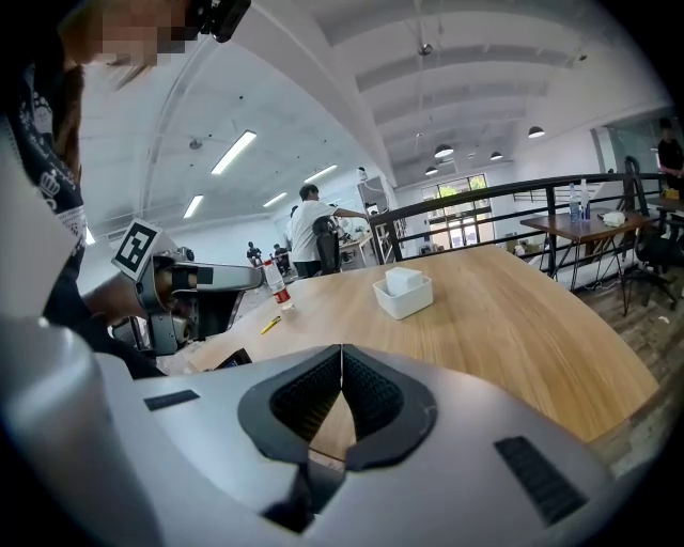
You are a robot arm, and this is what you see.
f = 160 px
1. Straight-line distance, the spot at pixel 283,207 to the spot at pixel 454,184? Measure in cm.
Approx. 637.2 centimetres.
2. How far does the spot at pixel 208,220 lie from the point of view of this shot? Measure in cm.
Approx. 422.6 centimetres.
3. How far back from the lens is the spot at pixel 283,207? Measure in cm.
Approx. 588.8 centimetres.
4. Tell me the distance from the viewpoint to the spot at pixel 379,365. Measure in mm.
Approx. 78 millimetres.
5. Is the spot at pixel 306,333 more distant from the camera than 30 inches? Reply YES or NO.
NO.
